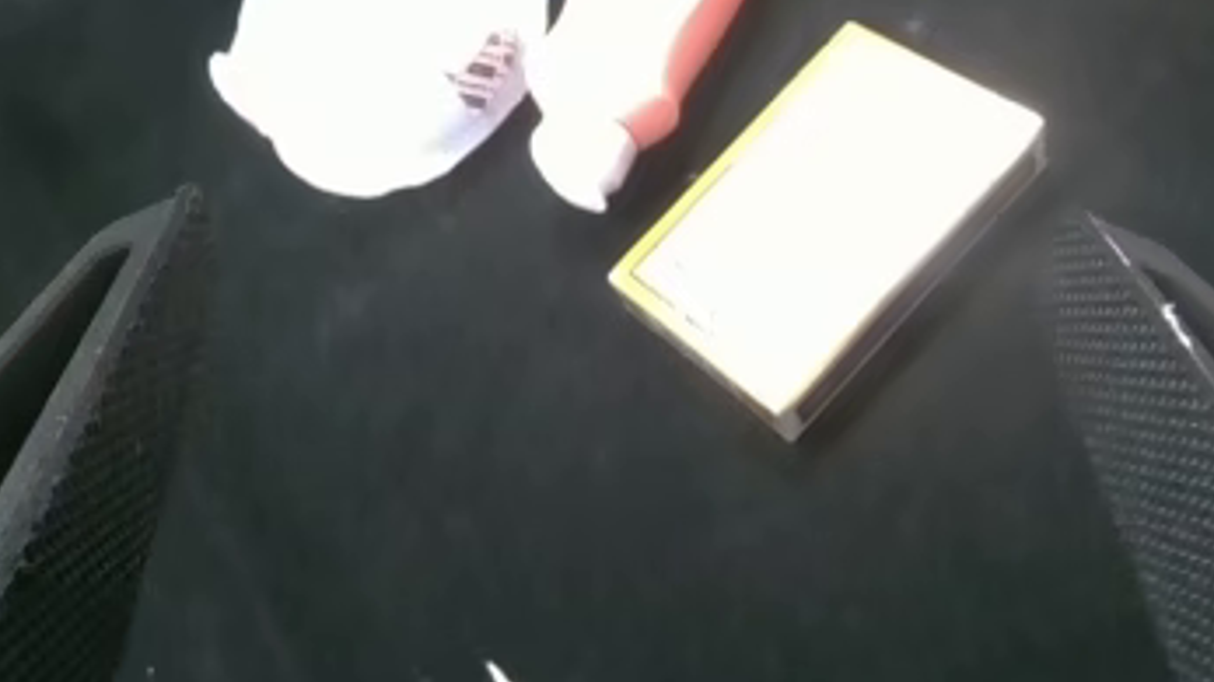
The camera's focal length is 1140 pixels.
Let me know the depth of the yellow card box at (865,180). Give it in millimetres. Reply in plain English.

The estimated depth of the yellow card box at (865,180) from the camera is 279 millimetres.

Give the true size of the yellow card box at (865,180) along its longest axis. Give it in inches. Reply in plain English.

Taking its longest dimension, the yellow card box at (865,180) measures about 3.7 inches.

